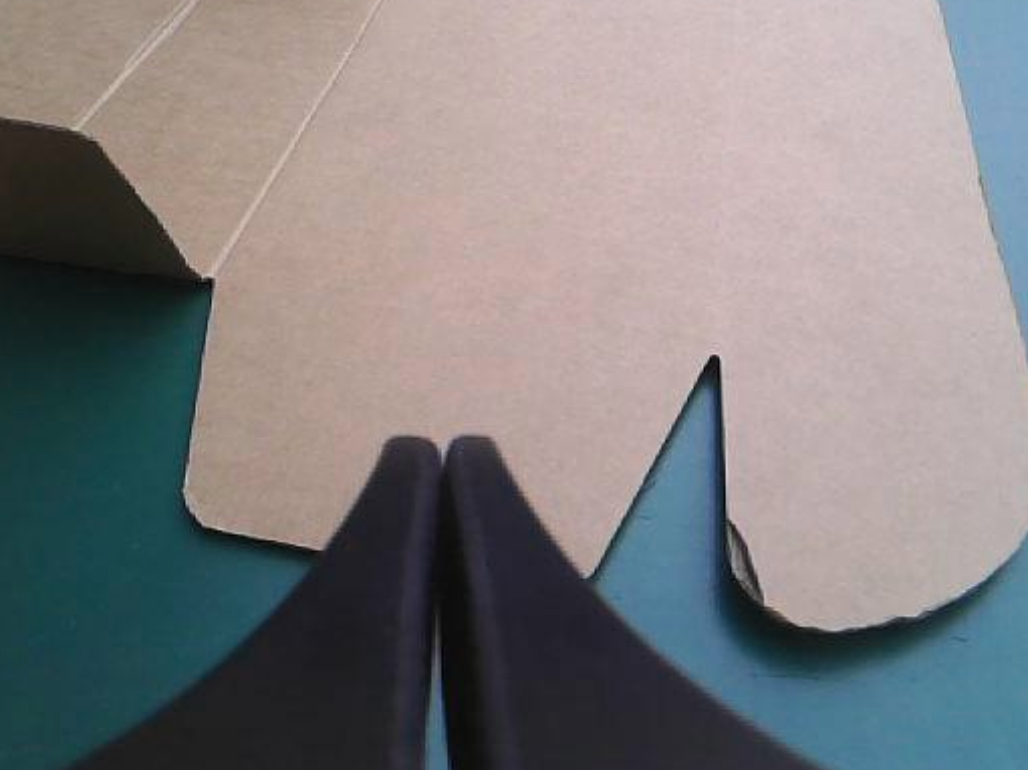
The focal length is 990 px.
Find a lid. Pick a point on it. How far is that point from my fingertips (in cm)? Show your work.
Where the fingertips would meet: at (440, 506), depth ≈ 12.2 cm
Lid: at (593, 192), depth ≈ 40.8 cm
Forward = object depth − fingertip depth = 40.8 − 12.2 = 28.6 cm
Right of the fingertips ≈ 6.6 cm
Down from the fingertips ≈ -5.4 cm
Distance = √(forward² + right² + down²) = √(28.6² + 6.6² + (-5.4)²) = 29.8 cm
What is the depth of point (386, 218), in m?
0.392
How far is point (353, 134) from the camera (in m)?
0.435
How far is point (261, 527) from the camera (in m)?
0.288
